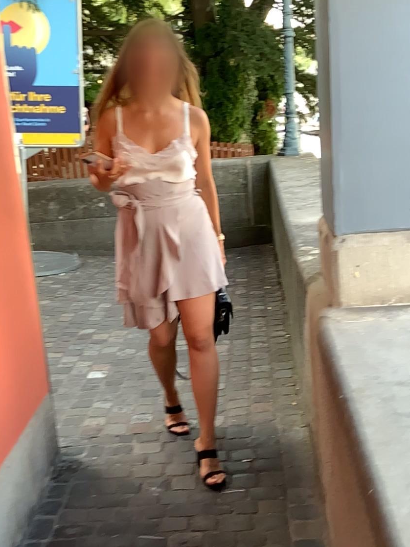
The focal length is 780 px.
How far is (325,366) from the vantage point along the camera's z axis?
2.06 meters

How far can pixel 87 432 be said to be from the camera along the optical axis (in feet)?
10.8

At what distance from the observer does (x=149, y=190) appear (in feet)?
9.01

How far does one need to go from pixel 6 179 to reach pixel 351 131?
1.24 m

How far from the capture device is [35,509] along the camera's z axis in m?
2.67

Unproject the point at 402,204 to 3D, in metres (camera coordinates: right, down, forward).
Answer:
(0.59, -0.20, 2.34)

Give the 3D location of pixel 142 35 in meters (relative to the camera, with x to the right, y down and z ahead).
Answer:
(-0.21, -0.78, 2.58)

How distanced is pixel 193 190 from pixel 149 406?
117cm

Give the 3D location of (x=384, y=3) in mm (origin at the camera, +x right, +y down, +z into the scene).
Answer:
(497, -750, 2186)

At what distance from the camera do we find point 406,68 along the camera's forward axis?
222cm

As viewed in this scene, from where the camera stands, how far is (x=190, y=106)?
2823mm

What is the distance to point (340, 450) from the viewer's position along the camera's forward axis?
170cm

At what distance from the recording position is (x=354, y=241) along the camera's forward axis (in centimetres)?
235

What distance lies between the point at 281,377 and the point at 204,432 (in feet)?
3.62

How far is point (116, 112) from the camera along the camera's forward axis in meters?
2.73

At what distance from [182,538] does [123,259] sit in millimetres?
990
